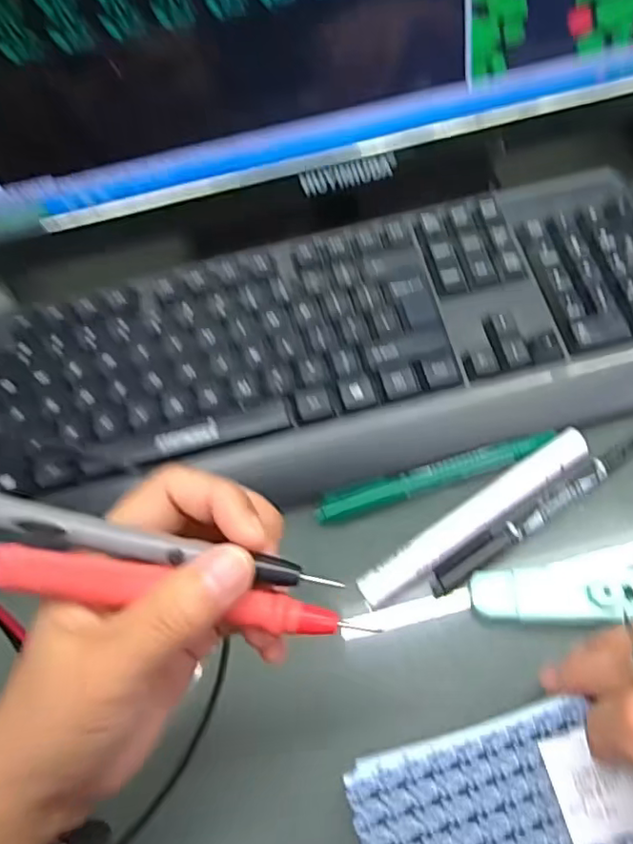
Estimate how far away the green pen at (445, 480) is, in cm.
32.5
